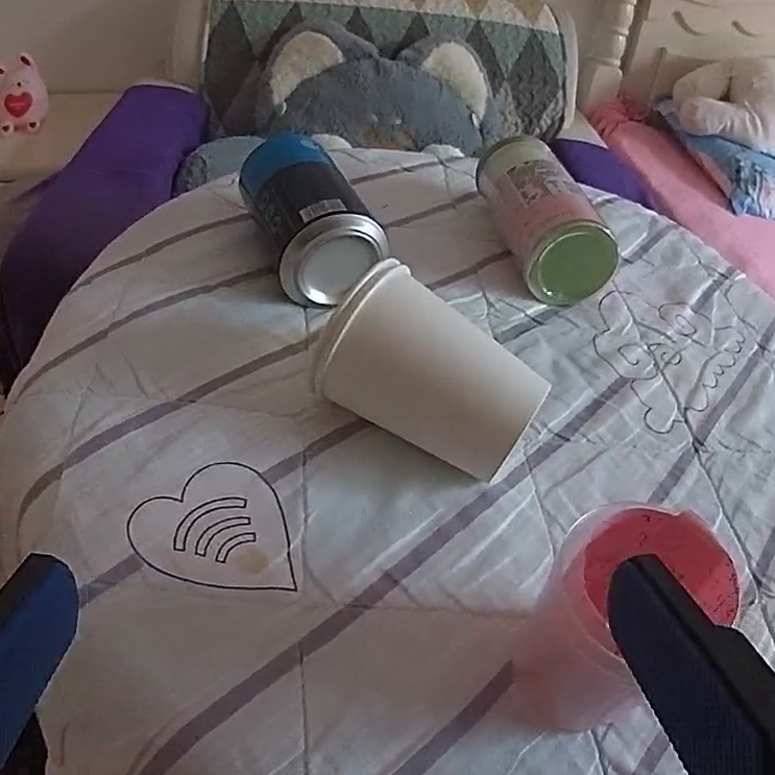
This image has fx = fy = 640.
Operator: If the wrist turned the camera away from the pink plastic cup at [575, 679], would it be turning left or right?
(a) left
(b) right
Robot: a
Operator: If this photo were converted to a disparity image with closer points shown lighter, which would be lighter, the grey plush toy or the white paper cup at [395, 354]?
(a) the grey plush toy
(b) the white paper cup
Robot: b
Operator: With x increasing toward the image's left edge, which of the white paper cup at [395, 354] or the pink plastic cup at [575, 679] has the larger x?
(a) the pink plastic cup
(b) the white paper cup
Robot: b
